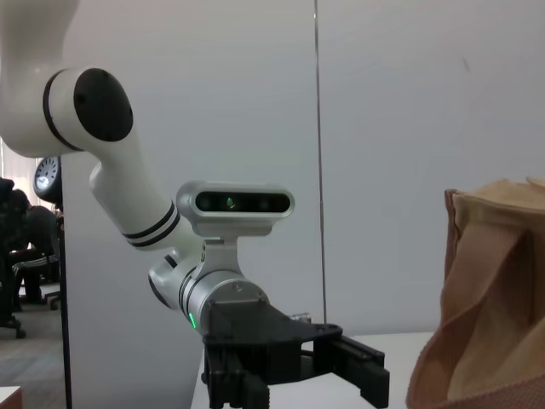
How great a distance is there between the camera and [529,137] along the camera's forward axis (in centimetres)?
84.0

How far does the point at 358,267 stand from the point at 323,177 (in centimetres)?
15.6

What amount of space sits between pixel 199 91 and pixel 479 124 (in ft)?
1.47

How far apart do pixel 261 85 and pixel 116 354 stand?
472 mm

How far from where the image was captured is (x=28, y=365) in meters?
1.99

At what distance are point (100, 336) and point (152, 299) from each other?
9.4 cm

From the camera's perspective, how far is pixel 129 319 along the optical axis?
79.6 centimetres

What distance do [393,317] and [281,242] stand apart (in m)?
0.22

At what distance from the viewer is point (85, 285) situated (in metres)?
0.79

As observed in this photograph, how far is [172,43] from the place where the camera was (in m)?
0.80

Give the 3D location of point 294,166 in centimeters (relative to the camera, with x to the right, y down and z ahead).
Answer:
(2.5, -6.2, 81.5)

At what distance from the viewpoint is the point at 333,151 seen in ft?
2.69

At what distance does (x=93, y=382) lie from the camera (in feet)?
2.61

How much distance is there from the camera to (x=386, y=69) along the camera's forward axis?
2.694 feet

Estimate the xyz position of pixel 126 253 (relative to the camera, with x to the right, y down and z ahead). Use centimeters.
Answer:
(-23.2, 7.3, 79.1)

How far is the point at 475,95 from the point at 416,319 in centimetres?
37.2

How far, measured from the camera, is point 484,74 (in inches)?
32.78

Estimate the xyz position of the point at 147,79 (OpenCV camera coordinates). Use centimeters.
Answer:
(-20.0, -19.3, 79.6)
